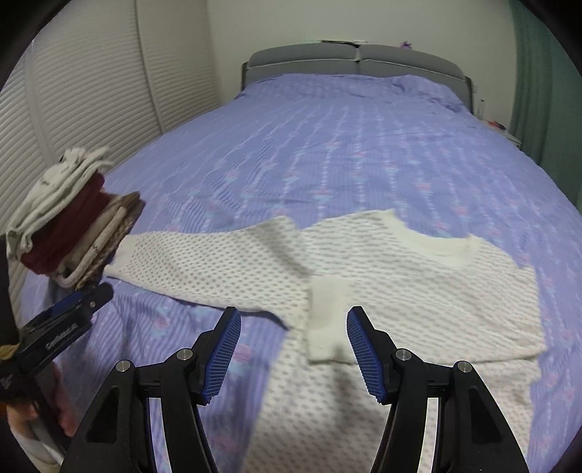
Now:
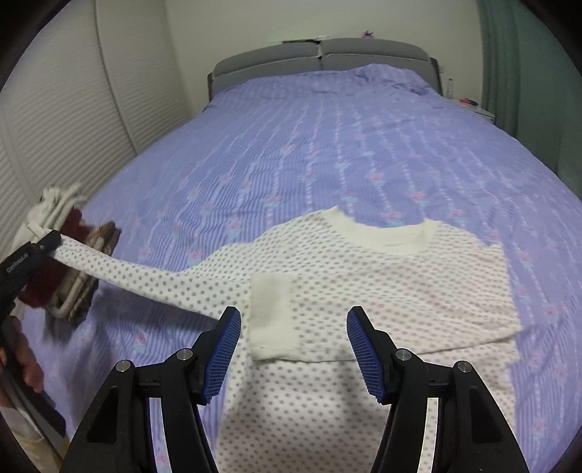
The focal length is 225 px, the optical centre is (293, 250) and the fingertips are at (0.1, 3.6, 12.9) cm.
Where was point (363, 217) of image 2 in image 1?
[415, 223]
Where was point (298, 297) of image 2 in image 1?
[355, 300]
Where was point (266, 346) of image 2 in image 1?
[323, 347]
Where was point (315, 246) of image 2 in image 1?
[372, 249]
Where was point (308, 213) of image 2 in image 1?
[362, 211]
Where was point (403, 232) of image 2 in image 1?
[452, 244]
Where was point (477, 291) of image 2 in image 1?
[513, 309]
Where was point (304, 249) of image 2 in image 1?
[361, 251]
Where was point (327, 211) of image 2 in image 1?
[383, 212]
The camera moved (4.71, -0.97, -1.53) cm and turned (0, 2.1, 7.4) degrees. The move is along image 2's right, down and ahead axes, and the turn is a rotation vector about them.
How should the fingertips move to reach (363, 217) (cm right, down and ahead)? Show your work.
In image 1: (415, 223)
Lens distortion: too large to triangulate
Depth ≈ 26.1 cm
Right of the camera ≈ 8.5 cm
Down from the camera ≈ -4.0 cm
Offset = (right, down, depth) - fingertips = (8.5, -4.0, 26.1) - (0.1, 3.6, 12.9) = (8.4, -7.6, 13.2) cm
Between the fingers? no
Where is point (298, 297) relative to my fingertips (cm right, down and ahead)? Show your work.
In image 1: (355, 300)
Lens distortion: small
Without the rotation = (355, 300) rotated by (0, -2.1, -7.4) degrees = (352, 292)
Disparity in x = 352 - 298 = 54 px
Pixels from centre = 352 - 293 = 59 px
Depth = (focal length · move right - pixels from centre · move ahead) / disparity = (225 · 4.71 - 59 · (-1.53)) / 54 = (1059.75 - (-90.27)) / 54 = 1150.02 / 54 = 21.3 cm
Right of the camera = (x - centre x) · depth / focal length = (298 - 293) · 21.3 / 225 = 0.5 cm
Down from the camera = (y - centre y) · depth / focal length = (297 - 250) · 21.3 / 225 = 4.4 cm
Offset = (right, down, depth) - fingertips = (0.5, 4.4, 21.3) - (0.1, 3.6, 12.9) = (0.4, 0.8, 8.4) cm
Between the fingers? no
